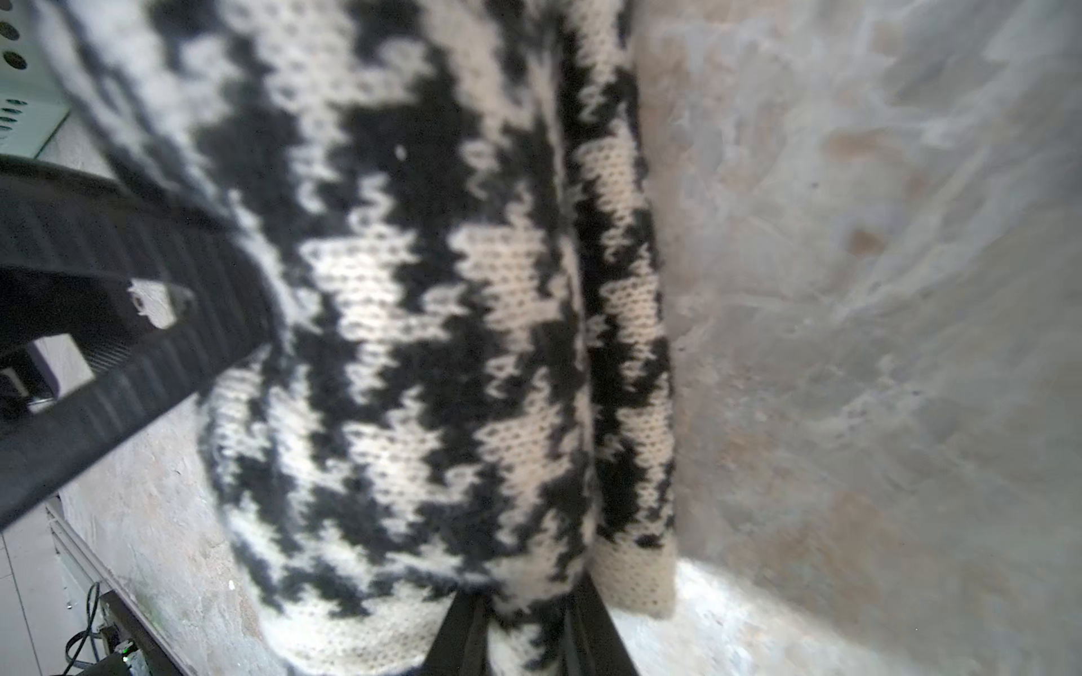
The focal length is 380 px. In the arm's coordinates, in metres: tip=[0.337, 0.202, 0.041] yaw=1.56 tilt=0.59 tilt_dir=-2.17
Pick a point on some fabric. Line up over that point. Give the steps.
Fabric: pixel (437, 444)
Going straight down, the gripper lands at: (529, 570)
Gap right in the picture: about 0.001 m
Gap up in the picture: about 0.042 m
Picture right, in the arm's axes = (cos(yaw), sin(yaw)) = (cos(1.56), sin(1.56)) = (0.011, 1.000)
Picture up, in the arm's axes = (-sin(yaw), cos(yaw)) = (-1.000, 0.011)
Move = gap right * picture right + gap up * picture up = 0.001 * (0.011, 1.000) + 0.042 * (-1.000, 0.011) = (-0.042, 0.001) m
New position = tip + move = (0.337, 0.202) + (-0.042, 0.001) = (0.295, 0.203) m
Length of the move = sqrt((-0.042)^2 + 0.001^2) = 0.042 m
Lined up already (within 0.02 m)? 0.042 >= 0.02, so no
